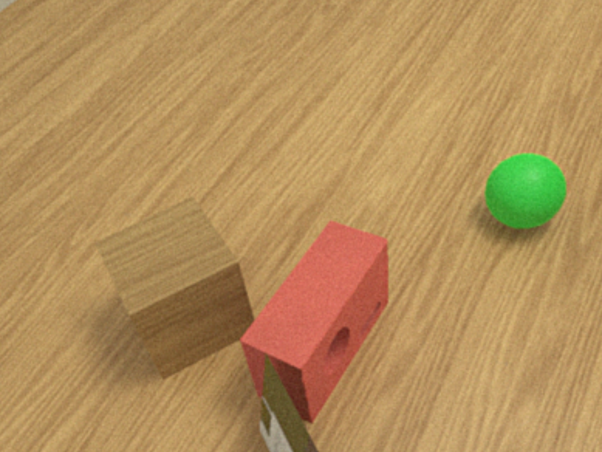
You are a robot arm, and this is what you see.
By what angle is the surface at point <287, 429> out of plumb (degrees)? Approximately 12°
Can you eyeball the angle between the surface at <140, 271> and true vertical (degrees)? Approximately 90°
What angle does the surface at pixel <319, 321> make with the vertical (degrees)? Approximately 89°
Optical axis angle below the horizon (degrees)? Approximately 45°
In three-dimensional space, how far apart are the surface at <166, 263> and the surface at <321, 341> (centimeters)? Approximately 9 centimeters
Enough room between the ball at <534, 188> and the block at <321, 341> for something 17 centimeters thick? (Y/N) N
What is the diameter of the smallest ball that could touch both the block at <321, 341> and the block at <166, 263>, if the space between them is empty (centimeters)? Approximately 2 centimeters
